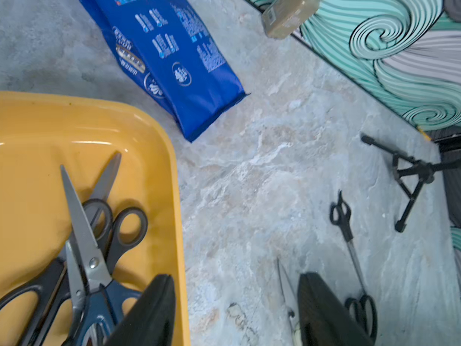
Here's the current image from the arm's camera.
Input: What's the forward offset of the blue-handled scissors seen at (106, 296) from the fingertips along the tool axis?
A) 4.2 centimetres
B) 6.8 centimetres
C) 11.0 centimetres
Output: B
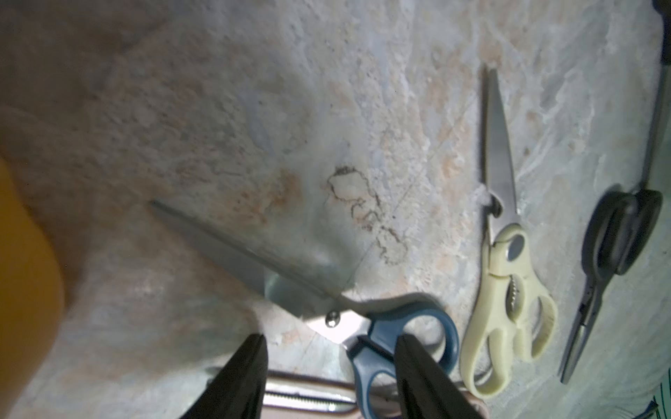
Input: What's the forward offset of the scissors seen at (511, 287) from the fingertips along the tool axis?
A) 11.6 centimetres
B) 5.4 centimetres
Output: B
